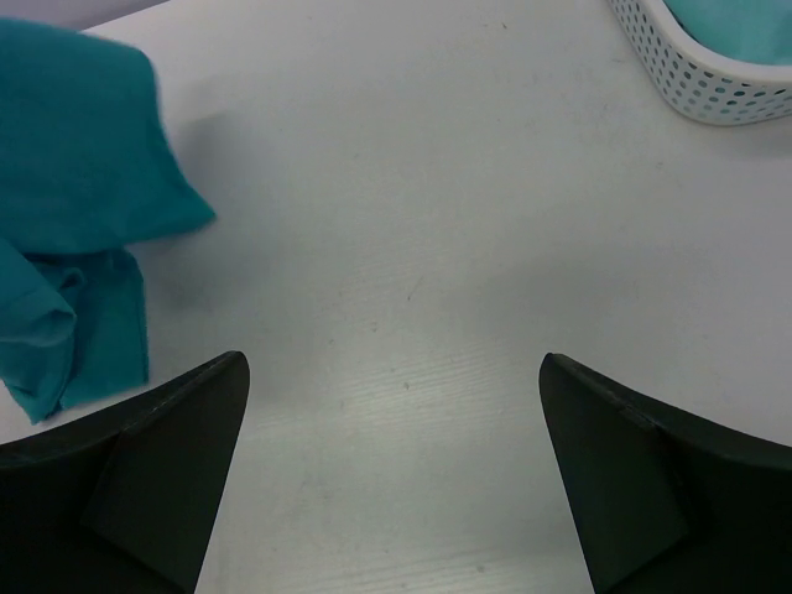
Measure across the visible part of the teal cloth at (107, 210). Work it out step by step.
Actual size ≈ 26.1 cm
Edges: (107, 41), (107, 395)
Apparent size = 395 - 41 = 354 px
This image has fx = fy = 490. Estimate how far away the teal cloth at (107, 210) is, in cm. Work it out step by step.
Distance = focal length * actual size / apparent size = 490 * 26.1 / 354 = 36.1 cm
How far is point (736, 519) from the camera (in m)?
0.062
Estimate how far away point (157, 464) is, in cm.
9.5
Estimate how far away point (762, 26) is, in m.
0.311
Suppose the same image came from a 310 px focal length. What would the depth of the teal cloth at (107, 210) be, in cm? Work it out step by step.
Distance = focal length * actual size / apparent size = 310 * 26.1 / 354 = 22.9 cm
